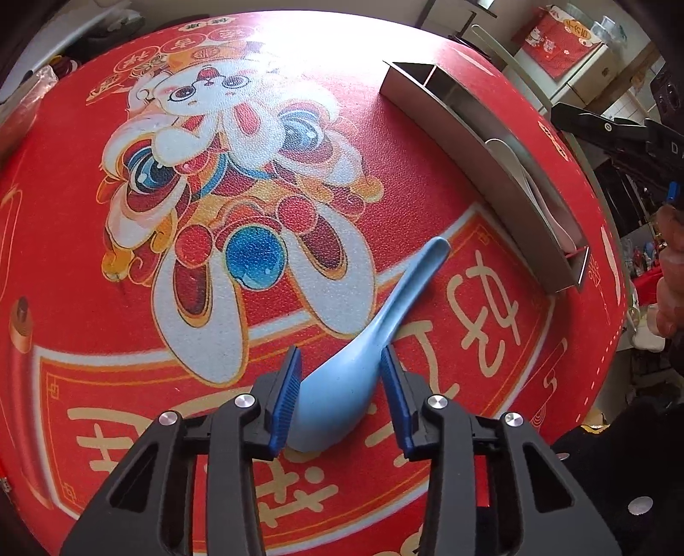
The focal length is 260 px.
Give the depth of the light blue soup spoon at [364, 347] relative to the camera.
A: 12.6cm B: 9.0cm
A: 12.6cm
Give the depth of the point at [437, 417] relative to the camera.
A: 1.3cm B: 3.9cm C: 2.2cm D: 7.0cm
D: 7.0cm
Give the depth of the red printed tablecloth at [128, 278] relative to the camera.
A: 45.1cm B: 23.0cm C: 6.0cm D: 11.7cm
D: 11.7cm
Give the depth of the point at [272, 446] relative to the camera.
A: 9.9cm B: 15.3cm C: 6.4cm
C: 6.4cm
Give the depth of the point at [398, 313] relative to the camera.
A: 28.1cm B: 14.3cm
B: 14.3cm
